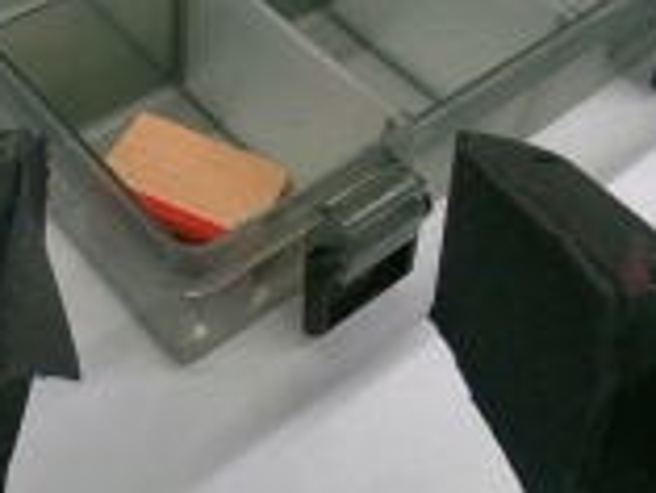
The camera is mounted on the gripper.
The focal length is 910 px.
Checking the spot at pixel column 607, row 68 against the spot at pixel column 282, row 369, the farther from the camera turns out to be the spot at pixel column 607, row 68.
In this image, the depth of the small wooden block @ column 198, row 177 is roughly 0.183 m.
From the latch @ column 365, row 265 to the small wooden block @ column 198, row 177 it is 0.039 m.
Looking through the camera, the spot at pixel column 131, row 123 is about 0.206 m away.
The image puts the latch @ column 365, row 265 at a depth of 0.170 m.
